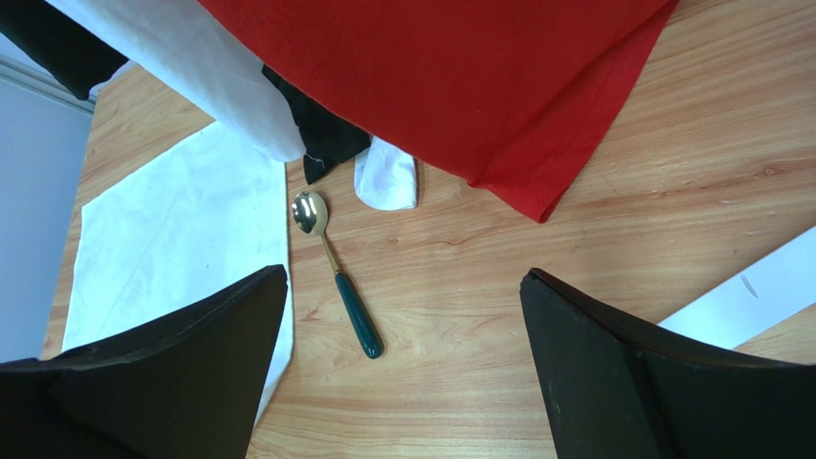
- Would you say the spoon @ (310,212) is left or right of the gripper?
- Left
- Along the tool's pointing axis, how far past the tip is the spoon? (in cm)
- 19.1 cm
